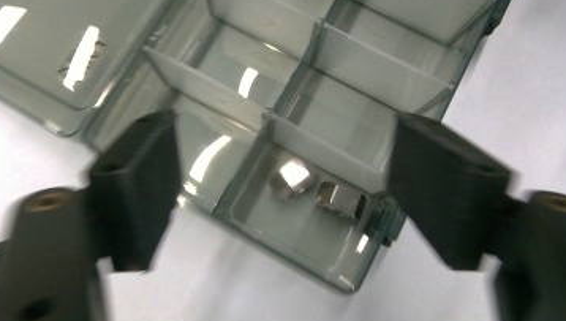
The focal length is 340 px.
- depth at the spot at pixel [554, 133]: 19.3 cm
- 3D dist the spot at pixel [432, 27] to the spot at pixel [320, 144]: 10.4 cm
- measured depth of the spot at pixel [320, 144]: 14.6 cm
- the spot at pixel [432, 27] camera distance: 19.2 cm
